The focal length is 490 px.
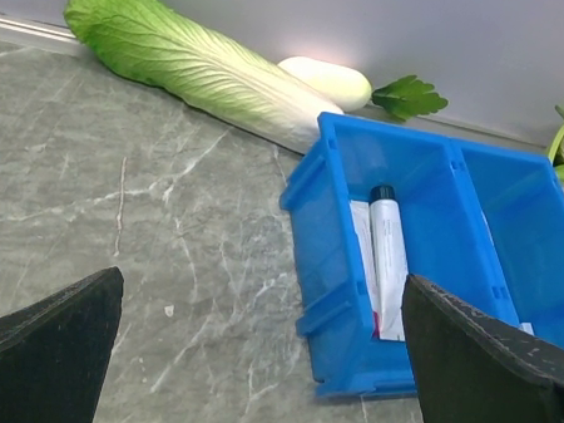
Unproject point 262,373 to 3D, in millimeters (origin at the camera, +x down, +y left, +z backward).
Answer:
(142, 17, -427)

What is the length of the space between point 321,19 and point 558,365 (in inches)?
21.36

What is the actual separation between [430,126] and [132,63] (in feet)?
1.380

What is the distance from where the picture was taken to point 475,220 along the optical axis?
0.466m

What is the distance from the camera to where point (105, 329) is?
0.442 feet

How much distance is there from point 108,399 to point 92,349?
0.917 ft

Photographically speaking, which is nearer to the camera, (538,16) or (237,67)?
(237,67)

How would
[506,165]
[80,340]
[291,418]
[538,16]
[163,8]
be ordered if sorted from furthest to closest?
[538,16]
[506,165]
[163,8]
[291,418]
[80,340]

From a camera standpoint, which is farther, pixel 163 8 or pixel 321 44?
pixel 321 44

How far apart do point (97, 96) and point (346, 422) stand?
0.398 metres

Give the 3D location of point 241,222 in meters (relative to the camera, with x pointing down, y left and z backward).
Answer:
(0.011, 0.041, -0.494)

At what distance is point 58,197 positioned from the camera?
16.95 inches

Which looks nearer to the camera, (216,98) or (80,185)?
(80,185)

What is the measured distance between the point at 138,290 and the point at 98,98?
208mm

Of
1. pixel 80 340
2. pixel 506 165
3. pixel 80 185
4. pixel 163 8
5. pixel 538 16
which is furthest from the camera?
pixel 538 16

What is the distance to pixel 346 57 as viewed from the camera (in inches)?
24.23

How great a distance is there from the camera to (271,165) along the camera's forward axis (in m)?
0.547

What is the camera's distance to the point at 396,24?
1.892 feet

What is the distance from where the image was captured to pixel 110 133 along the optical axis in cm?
48.4

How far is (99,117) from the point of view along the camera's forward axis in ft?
1.600

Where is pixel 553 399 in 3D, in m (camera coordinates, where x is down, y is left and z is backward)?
(0.026, -0.037, -0.066)

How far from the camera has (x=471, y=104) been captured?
70.8 centimetres

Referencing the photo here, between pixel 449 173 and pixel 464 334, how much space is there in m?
0.423
